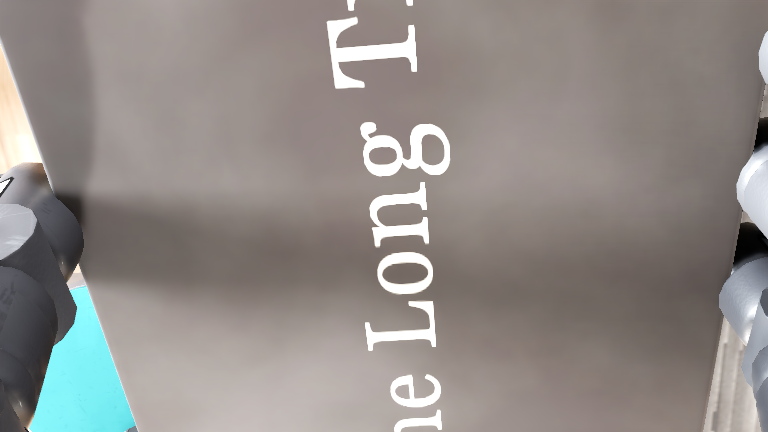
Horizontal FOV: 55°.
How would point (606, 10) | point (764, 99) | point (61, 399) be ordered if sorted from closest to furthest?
point (606, 10)
point (764, 99)
point (61, 399)

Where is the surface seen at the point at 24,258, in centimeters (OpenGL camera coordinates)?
(-5.5, -0.7, -11.3)

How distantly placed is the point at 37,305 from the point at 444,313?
0.230 feet

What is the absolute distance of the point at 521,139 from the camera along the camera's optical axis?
4.78 inches

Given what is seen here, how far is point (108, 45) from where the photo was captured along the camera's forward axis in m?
0.115

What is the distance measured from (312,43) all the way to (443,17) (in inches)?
0.81

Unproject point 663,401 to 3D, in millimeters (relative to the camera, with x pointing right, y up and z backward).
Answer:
(57, -38, -150)

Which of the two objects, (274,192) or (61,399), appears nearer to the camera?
(274,192)

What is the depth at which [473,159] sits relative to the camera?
0.123 m

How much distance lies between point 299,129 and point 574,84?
0.147ft

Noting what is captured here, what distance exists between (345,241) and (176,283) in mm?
33

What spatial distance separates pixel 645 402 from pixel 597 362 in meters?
0.015

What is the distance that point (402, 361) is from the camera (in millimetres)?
146

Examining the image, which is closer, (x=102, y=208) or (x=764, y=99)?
(x=102, y=208)

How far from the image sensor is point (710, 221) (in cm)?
12.9

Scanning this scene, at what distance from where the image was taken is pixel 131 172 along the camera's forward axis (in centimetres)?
12.6

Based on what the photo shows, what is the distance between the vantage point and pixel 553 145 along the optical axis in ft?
0.400

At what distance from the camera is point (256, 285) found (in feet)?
0.451

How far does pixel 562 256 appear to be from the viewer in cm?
13.3

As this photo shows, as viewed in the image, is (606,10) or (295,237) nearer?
(606,10)

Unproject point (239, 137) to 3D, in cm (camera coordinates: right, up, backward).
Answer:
(-2.4, 1.3, -12.2)

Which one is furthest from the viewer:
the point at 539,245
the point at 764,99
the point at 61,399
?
the point at 61,399
